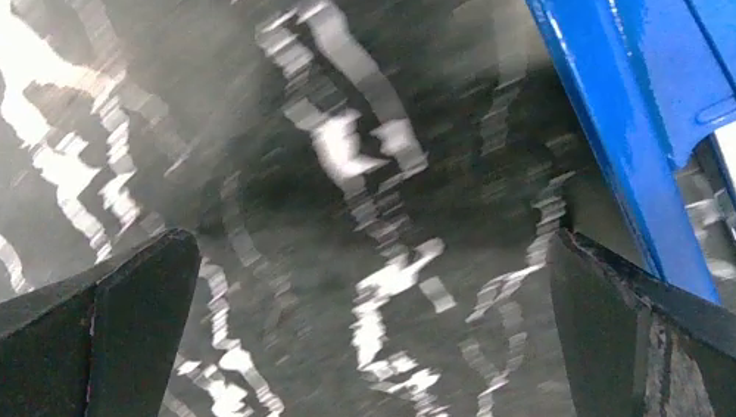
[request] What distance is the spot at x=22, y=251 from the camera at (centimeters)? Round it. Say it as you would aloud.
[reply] seventeen centimetres
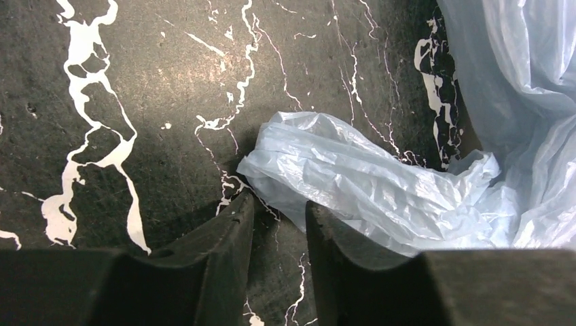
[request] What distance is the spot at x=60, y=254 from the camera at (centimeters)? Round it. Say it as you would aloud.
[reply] three centimetres
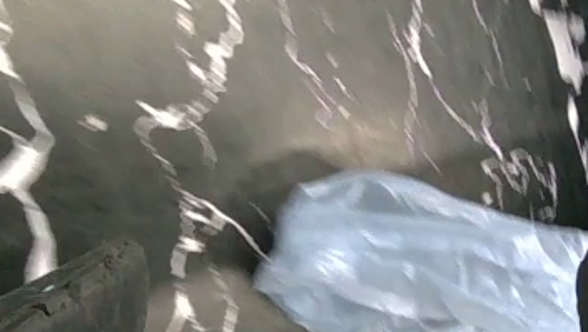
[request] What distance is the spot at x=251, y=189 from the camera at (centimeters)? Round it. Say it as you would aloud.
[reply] twenty-three centimetres
